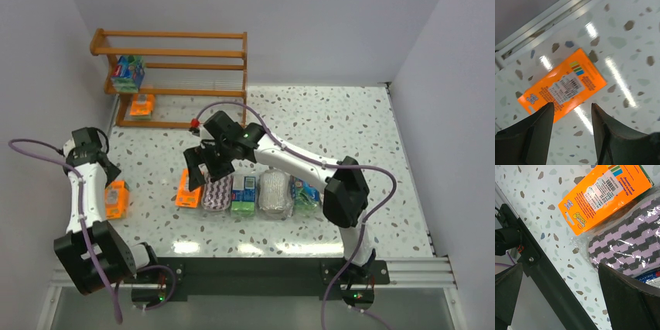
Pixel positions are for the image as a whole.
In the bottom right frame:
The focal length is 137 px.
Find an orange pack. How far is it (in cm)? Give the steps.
Position in the image: (604, 192)
Opposite edges: (589, 173), (615, 211)
Apparent size = √((615 - 589)² + (211 - 173)²) = 46 px
True size ≈ 6.9 cm
Distance = focal length × true size / apparent size = 137 × 6.9 / 46 = 20.6 cm
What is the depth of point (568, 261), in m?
0.340
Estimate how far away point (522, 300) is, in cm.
52.4
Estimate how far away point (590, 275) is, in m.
0.315
